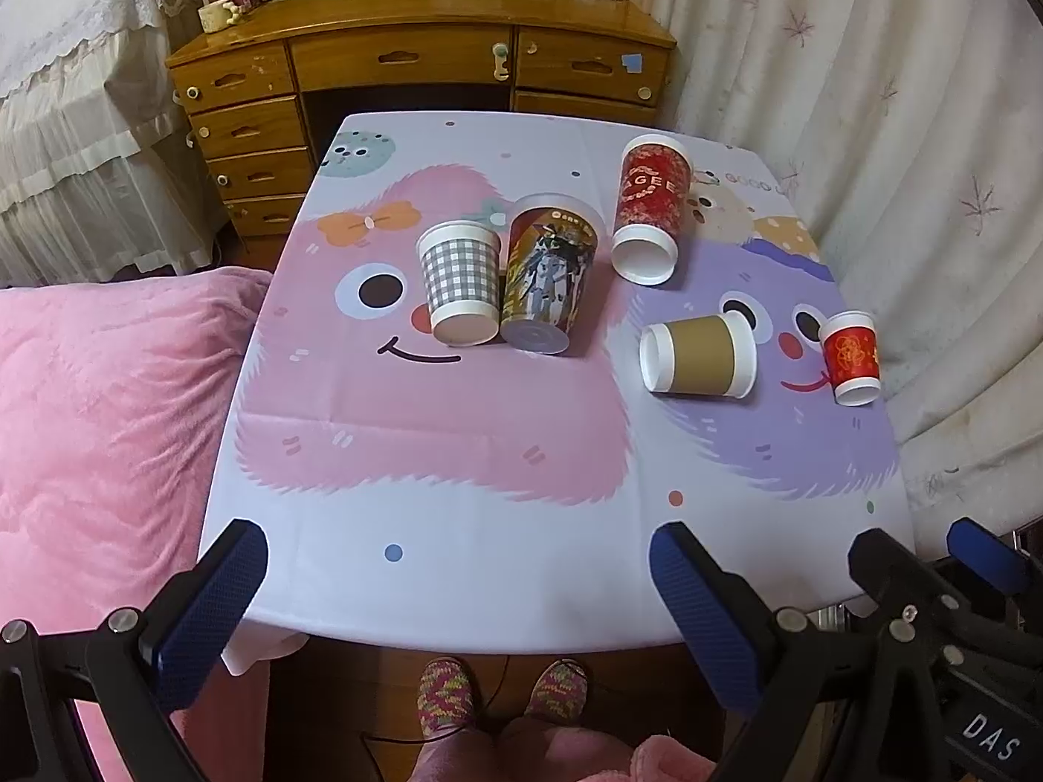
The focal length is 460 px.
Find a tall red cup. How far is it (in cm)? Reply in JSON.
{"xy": [650, 207], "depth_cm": 38.4}
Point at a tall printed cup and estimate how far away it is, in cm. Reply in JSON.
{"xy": [549, 273], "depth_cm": 34.2}
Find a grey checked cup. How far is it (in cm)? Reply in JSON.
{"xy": [460, 281], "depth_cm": 35.0}
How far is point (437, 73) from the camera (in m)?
0.848
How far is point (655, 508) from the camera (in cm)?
31.7
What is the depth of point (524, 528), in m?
0.314
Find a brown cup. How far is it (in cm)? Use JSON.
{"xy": [700, 355], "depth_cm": 31.8}
